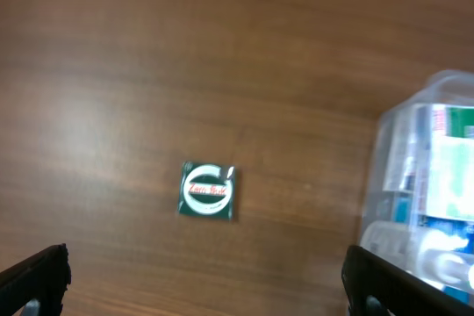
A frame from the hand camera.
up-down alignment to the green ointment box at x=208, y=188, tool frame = 10.5cm down.
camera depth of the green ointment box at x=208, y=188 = 33.3cm.
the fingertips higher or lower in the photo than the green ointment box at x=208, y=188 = Lower.
